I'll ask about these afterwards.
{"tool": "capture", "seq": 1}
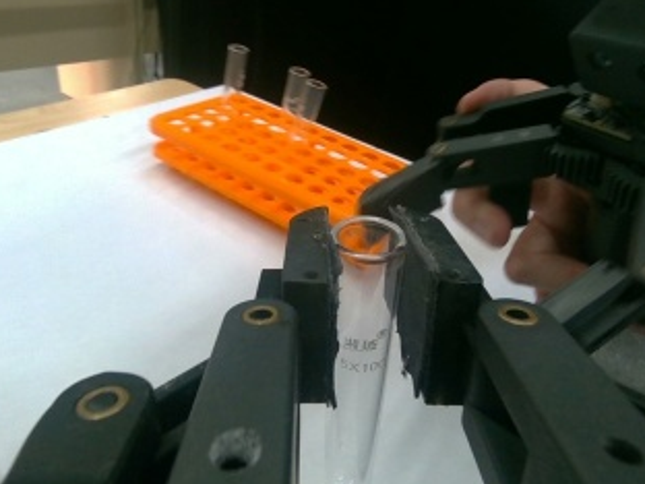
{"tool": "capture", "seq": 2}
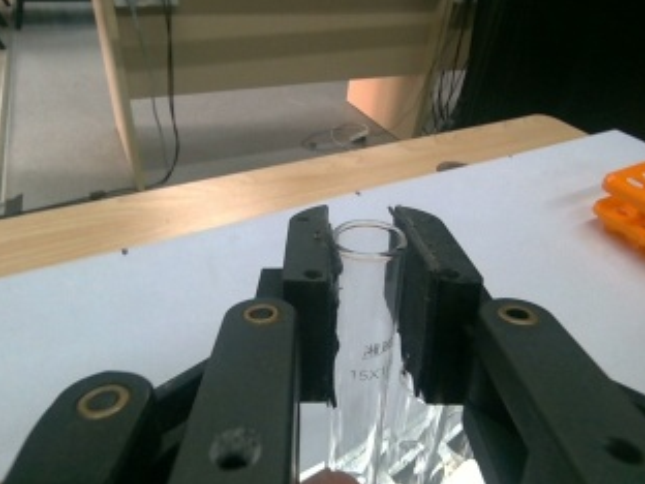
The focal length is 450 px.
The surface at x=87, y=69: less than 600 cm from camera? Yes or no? yes
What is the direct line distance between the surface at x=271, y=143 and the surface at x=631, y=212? 163.0 cm
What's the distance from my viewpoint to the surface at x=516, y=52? 131.8 cm
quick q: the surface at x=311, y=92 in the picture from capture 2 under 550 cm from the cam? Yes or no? yes
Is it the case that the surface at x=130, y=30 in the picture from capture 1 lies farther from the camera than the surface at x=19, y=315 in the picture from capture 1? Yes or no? yes
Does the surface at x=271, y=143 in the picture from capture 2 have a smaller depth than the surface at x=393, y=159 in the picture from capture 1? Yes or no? no
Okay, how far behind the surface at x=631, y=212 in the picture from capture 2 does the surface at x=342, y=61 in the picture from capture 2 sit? 124.4 cm
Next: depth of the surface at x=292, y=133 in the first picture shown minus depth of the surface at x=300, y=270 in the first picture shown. 34.2 cm
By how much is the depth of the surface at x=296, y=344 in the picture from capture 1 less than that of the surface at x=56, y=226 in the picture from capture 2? 29.4 cm
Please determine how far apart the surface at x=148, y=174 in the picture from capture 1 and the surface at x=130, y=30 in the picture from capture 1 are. 154.0 cm
